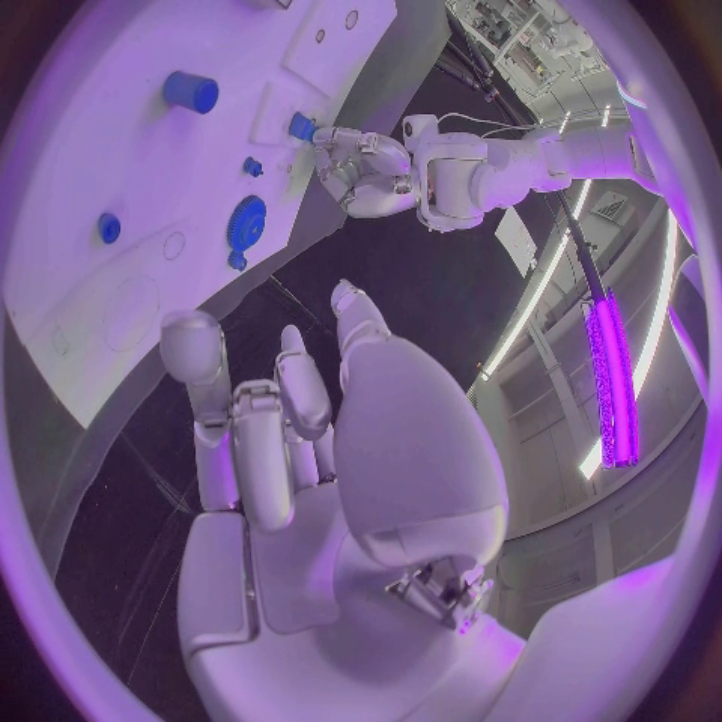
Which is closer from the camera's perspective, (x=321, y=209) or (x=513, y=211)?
(x=321, y=209)

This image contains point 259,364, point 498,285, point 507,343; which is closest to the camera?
point 259,364

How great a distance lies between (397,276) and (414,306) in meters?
0.150

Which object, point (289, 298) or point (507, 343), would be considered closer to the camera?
point (289, 298)

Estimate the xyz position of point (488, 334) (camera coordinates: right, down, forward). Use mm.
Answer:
(771, -120, 1019)

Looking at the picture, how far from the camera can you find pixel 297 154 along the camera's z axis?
217 mm

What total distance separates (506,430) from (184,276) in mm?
2938

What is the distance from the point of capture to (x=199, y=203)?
130 mm

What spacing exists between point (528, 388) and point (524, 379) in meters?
0.115

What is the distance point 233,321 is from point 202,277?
0.669 m

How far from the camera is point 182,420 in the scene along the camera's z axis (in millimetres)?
515

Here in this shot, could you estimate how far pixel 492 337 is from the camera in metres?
1.022

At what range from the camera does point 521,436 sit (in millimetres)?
2085

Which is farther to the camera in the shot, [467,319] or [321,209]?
[467,319]

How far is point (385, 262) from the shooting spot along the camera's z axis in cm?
95.7

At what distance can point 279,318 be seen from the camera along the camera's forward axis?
0.901 metres

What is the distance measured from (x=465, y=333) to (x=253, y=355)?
1.063 metres

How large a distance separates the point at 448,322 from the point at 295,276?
82.5 cm

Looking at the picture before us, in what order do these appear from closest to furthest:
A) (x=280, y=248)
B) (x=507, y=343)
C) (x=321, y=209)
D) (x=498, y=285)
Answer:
(x=280, y=248), (x=321, y=209), (x=498, y=285), (x=507, y=343)

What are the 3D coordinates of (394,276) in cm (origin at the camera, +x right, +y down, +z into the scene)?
(20.3, -33.9, 97.0)

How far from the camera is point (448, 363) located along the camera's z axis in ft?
3.477

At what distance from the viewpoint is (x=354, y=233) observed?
0.925 meters

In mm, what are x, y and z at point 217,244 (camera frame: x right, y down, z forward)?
(-156, -106, 186)
